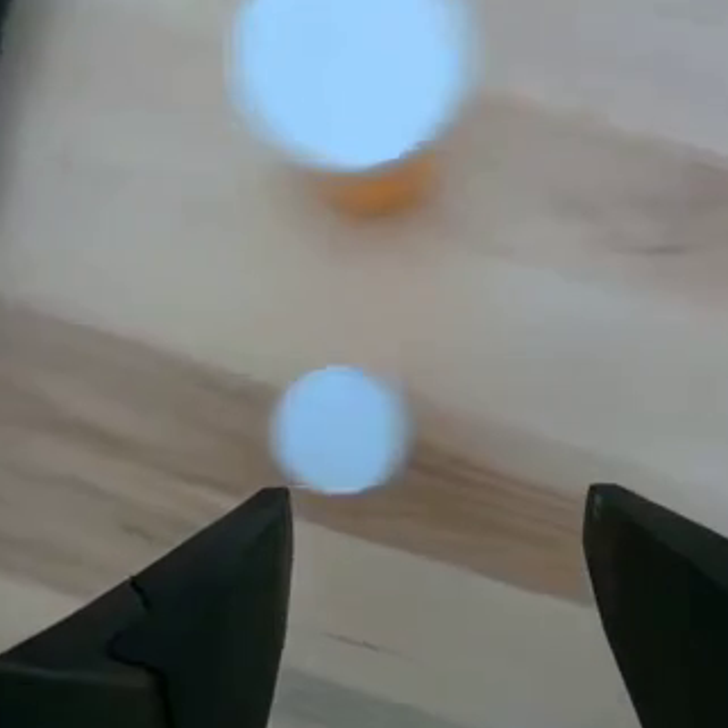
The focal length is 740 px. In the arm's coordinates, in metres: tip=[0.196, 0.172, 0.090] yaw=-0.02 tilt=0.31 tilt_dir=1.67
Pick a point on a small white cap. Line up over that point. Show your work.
Small white cap: pixel (341, 416)
Spot straight below the gripper: (419, 443)
Offset right in the picture: about -0.017 m
Offset up in the picture: about 0.013 m
Picture right, in the arm's axes = (cos(yaw), sin(yaw)) = (cos(-0.02), sin(-0.02)) = (1.000, -0.020)
Picture up, in the arm's axes = (-sin(yaw), cos(yaw)) = (0.020, 1.000)
Move = offset right * picture right + offset up * picture up = -0.017 * (1.000, -0.020) + 0.013 * (0.020, 1.000) = (-0.017, 0.013) m
Target = tip + move = (0.196, 0.172) + (-0.017, 0.013) = (0.179, 0.185) m
Distance to move = sqrt((-0.017)^2 + 0.013^2) = 0.021 m
Lined up before moving (within 0.02 m)? 0.021 >= 0.02, so no
